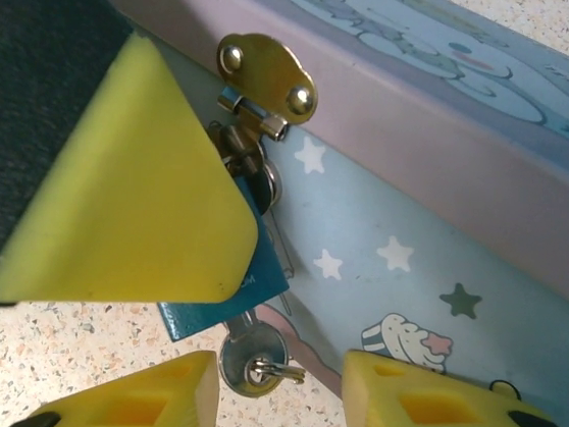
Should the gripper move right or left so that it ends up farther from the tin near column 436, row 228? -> left
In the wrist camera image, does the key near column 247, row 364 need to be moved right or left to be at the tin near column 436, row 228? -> right
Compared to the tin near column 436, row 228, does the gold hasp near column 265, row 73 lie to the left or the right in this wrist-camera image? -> left
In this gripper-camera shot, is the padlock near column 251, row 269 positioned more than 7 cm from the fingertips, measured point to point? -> nope
